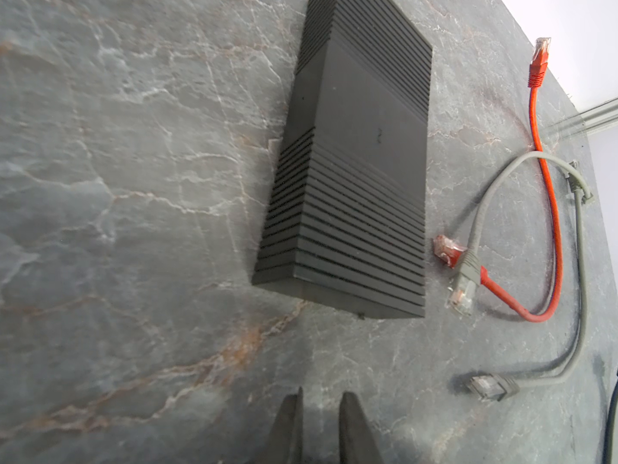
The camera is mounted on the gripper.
> From the wrist camera's view, which side of the plug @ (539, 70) faces away from the gripper: left or right?
Right
> Should the gripper head right in the camera's view if it wants to get sideways closer to the plug?
Yes
